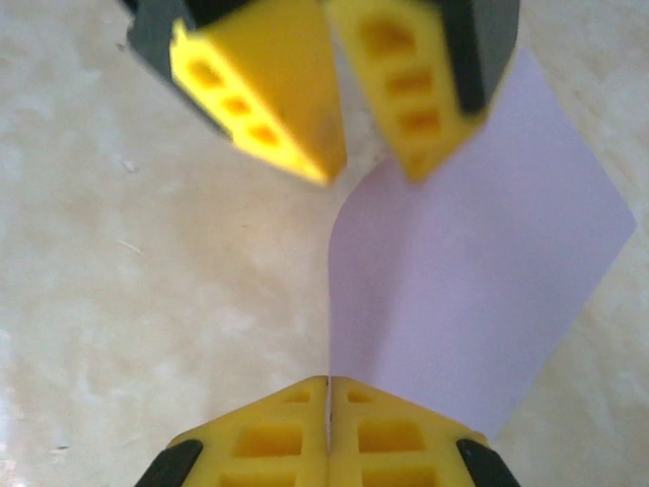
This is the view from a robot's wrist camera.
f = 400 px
Can you tell if the point at x=603, y=167 is closer to the camera than the point at x=128, y=289? (Y/N)
Answer:
N
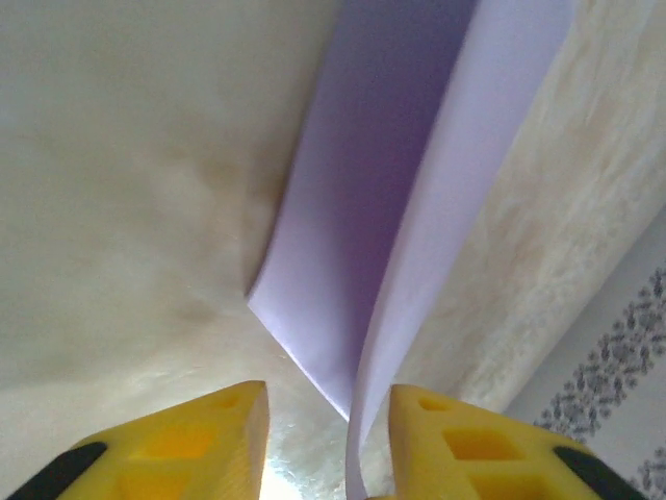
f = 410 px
Can you tell if the point at x=482, y=180 is closer to the camera than the point at x=214, y=223? (Y/N)
Answer:
N
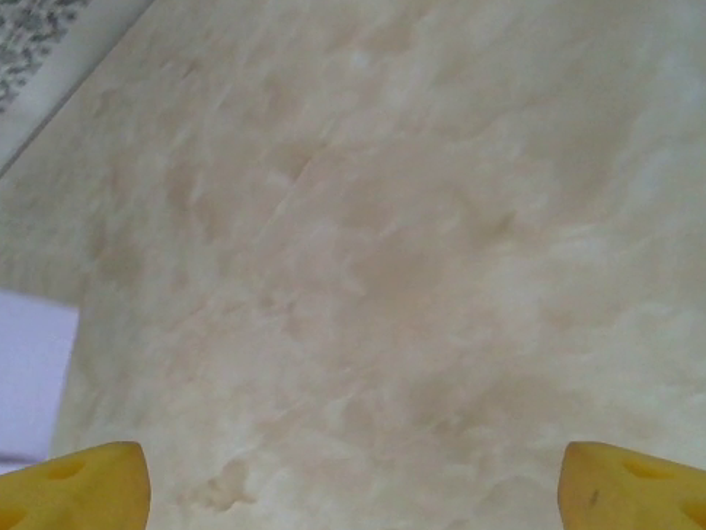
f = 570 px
Can you tell if the point at x=530, y=123 is closer to the camera than the point at x=259, y=278? (Y/N)
Answer:
Y
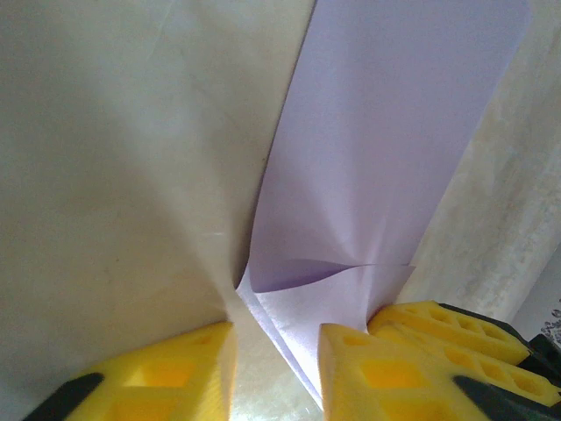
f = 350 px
Can you tell if the point at x=349, y=396 is closer to the camera than the point at x=327, y=332? (Y/N)
Answer:
Y
